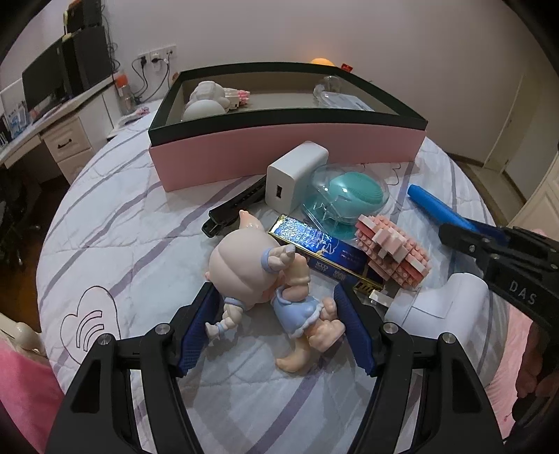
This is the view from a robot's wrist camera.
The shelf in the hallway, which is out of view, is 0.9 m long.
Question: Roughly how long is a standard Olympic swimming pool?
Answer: 50 metres

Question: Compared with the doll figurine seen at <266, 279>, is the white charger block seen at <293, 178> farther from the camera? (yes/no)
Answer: Yes

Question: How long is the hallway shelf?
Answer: 0.9 m

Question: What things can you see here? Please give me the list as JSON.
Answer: ["round table", "patterned tablecloth", "pink box with dark rim", "figurine", "blue and gold box", "white block", "clear container with teal contents", "pink brick-like model", "blue cylindrical object", "black gripper jaws", "second robotic gripper", "desk with drawers", "monitor", "wall outlet with cables"]

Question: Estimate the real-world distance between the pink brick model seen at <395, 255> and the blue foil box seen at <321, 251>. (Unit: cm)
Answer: 4.4 centimetres

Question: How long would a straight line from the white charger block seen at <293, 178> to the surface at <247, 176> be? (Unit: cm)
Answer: 6.0 centimetres

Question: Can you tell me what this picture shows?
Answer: A gripper with black jaws reaches over a round, cloth-covered table holding a small figurine, a pile of assorted small objects and an open box with a dark rim.

